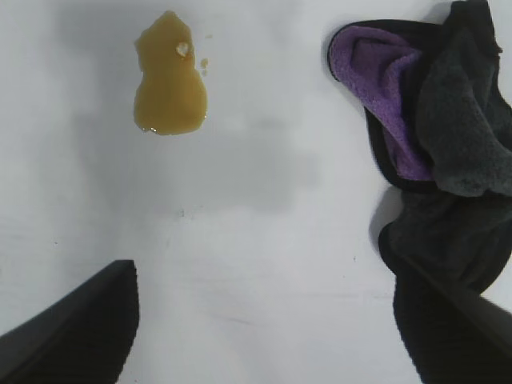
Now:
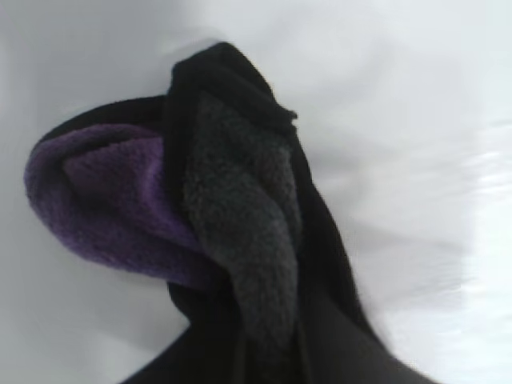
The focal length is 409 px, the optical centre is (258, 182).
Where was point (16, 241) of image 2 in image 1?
[84, 91]
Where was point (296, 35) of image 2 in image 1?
out of view
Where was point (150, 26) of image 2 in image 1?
out of view
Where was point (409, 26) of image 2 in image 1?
out of view
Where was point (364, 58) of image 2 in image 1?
out of view
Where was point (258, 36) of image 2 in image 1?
out of view
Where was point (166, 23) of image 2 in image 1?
out of view
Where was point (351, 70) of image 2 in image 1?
out of view
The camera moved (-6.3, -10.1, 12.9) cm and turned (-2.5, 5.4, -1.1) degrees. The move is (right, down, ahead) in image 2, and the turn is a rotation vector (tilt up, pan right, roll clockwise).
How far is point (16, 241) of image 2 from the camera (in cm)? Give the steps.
In image 1: (84, 91)
Lens distortion: small
With the camera's turn undone = (84, 91) rotated by (2.5, -5.4, 1.1) degrees = (36, 63)
Disparity in y = 63 − 241 = -178 px
Pixels from centre = 63 − 182 = -119 px
Depth = (focal length × move down − pixels from centre × move ahead) / disparity = (409 × (-10.1) − (-119) × 12.9) / (-178) = (-4130.9 − (-1535.1)) / (-178) = -2595.8 / (-178) = 14.6 cm
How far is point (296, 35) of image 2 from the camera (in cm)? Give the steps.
In image 1: out of view, so can't triangulate
Depth by eye ≈ 13.1 cm
